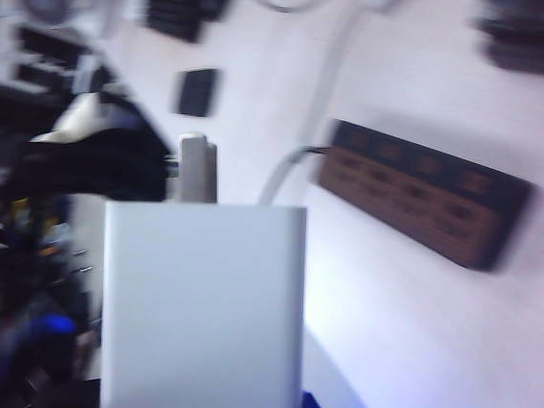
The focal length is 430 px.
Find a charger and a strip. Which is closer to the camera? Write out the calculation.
Charger: at (203, 324), depth ≈ 9.5 cm
Strip: at (423, 194), depth ≈ 34.6 cm
Compare the depths: 9.5 < 34.6
Closer: charger
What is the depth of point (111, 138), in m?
2.00
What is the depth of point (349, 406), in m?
0.42
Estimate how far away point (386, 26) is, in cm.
45.3
